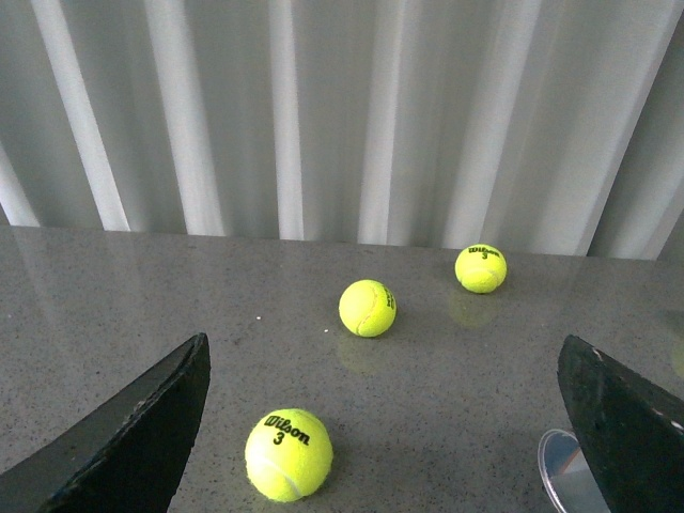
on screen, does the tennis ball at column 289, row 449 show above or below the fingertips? below
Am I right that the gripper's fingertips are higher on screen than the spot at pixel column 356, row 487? yes
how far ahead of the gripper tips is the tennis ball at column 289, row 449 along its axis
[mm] 125 millimeters
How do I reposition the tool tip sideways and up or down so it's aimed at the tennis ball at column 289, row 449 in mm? 47 millimeters to the left / 206 millimeters down
